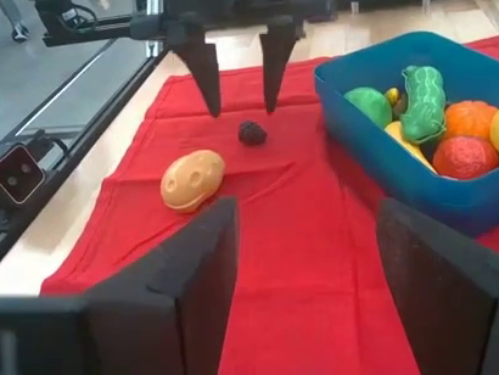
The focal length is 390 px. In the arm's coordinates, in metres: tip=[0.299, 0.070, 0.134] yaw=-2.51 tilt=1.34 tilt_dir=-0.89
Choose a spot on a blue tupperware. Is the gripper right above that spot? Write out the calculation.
Blue tupperware: pixel (472, 205)
Where the gripper would land: below the image
Gap right in the image ≈ 0.091 m
Gap up in the image ≈ 0.093 m
Image right, in the arm's axes = (cos(yaw), sin(yaw)) = (cos(-2.51), sin(-2.51)) = (-0.807, -0.590)
Image up, in the arm's axes = (-sin(yaw), cos(yaw)) = (0.590, -0.807)
Move = gap right × image right + gap up × image up = 0.091 × (-0.807, -0.590) + 0.093 × (0.590, -0.807) = (-0.019, -0.129) m
Target = tip + move = (0.299, 0.070) + (-0.019, -0.129) = (0.280, -0.059) m
Length of the move = √((-0.019)² + (-0.129)²) = 0.130 m
Lined up (within 0.02 m)? 0.130 ≥ 0.02, so no
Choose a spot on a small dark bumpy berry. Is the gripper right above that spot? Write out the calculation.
Small dark bumpy berry: pixel (253, 135)
Where the gripper would land: below the image
Gap right in the image ≈ -0.053 m
Gap up in the image ≈ 0.247 m
Image right, in the arm's axes = (cos(yaw), sin(yaw)) = (cos(-2.51), sin(-2.51)) = (-0.807, -0.590)
Image up, in the arm's axes = (-sin(yaw), cos(yaw)) = (0.590, -0.807)
Move = gap right × image right + gap up × image up = -0.053 × (-0.807, -0.590) + 0.247 × (0.590, -0.807) = (0.189, -0.168) m
Target = tip + move = (0.299, 0.070) + (0.189, -0.168) = (0.488, -0.098) m
Length of the move = √(0.189² + (-0.168)²) = 0.253 m
Lined up (within 0.02 m)? 0.253 ≥ 0.02, so no
